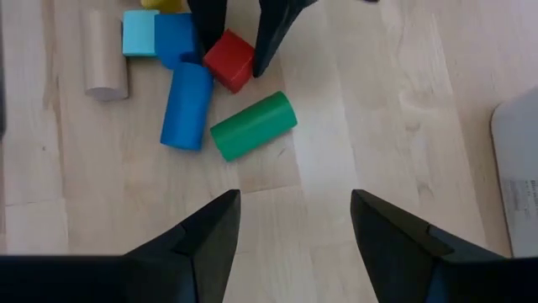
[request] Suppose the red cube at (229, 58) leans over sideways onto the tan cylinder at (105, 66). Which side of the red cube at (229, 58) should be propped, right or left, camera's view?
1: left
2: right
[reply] 1
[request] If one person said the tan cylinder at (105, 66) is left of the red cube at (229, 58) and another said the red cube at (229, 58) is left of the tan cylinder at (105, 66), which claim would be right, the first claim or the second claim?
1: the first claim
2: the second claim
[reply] 1
